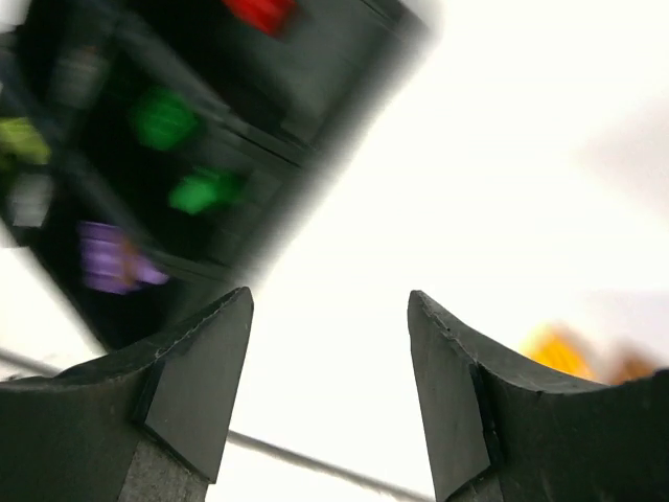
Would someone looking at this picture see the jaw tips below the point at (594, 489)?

No.

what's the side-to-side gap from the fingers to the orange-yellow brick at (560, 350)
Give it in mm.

Something like 151 mm to the right.

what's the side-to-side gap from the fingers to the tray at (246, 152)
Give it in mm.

Something like 60 mm to the left.

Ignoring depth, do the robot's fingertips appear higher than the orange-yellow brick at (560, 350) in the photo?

Yes.

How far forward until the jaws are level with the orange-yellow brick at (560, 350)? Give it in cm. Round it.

Approximately 4 cm.

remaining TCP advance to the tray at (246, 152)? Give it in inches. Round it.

I'd say 6 in.

